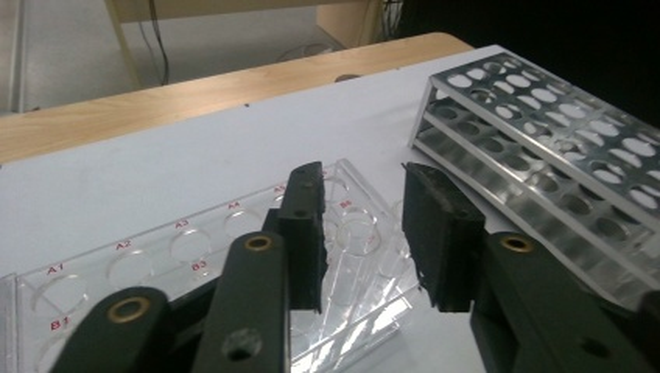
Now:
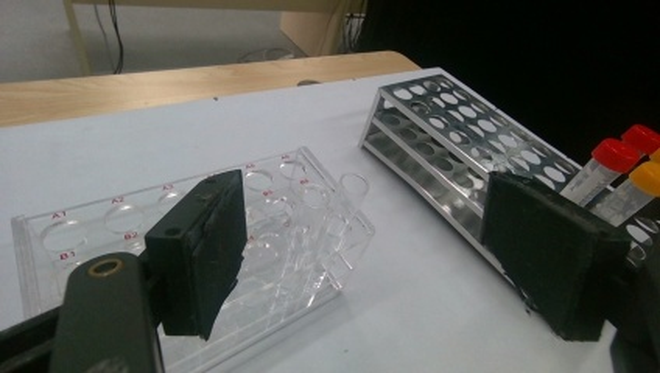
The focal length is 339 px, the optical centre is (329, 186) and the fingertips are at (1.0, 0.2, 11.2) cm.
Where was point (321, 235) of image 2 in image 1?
[371, 276]
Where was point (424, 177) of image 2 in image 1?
[488, 177]
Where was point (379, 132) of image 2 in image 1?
[431, 128]
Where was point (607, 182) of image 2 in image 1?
out of view
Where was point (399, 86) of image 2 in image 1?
[454, 72]
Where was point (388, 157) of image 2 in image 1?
[443, 156]
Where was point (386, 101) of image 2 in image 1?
[439, 91]
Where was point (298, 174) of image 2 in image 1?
[338, 195]
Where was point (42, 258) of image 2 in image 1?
[31, 328]
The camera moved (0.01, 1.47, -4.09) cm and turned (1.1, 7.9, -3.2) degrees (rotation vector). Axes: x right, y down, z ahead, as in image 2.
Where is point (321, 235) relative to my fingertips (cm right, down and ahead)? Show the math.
In image 1: (371, 276)
Lens distortion: small
With the camera's turn undone = (371, 276) rotated by (-1.1, -7.9, 3.2) degrees = (319, 283)
Parallax in y = 283 − 235 = 48 px
Pixels from centre = 283 − 186 = 97 px
Depth = (focal length × move down − pixels from centre × move ahead) / parallax = (339 × 1.47 − 97 × (-4.09)) / 48 = (498.33 − (-396.73)) / 48 = 895.06 / 48 = 18.6 cm
Right of the camera = (x − centre x) × depth / focal length = (321 − 329) × 18.6 / 339 = -0.4 cm
Down from the camera = (y − centre y) × depth / focal length = (235 − 186) × 18.6 / 339 = 2.7 cm
From the fingertips = (right, down, depth) − fingertips = (-0.4, 2.7, 18.6) − (1.0, 0.2, 11.2) = (-1.4, 2.5, 7.4) cm
Between the fingers? no
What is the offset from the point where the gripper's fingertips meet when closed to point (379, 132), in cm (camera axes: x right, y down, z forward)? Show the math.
In image 1: (431, 128)
Lens distortion: small, but there's too little parallax to triangulate reliably
Estimated depth ≈ 35.1 cm
Right of the camera = (x − centre x) × depth / focal length = (379 − 329) × 35.1 / 339 = 5.2 cm
Down from the camera = (y − centre y) × depth / focal length = (132 − 186) × 35.1 / 339 = -5.6 cm
From the fingertips = (right, down, depth) − fingertips = (5.2, -5.6, 35.1) − (1.0, 0.2, 11.2) = (4.2, -5.8, 23.9) cm
Between the fingers? no
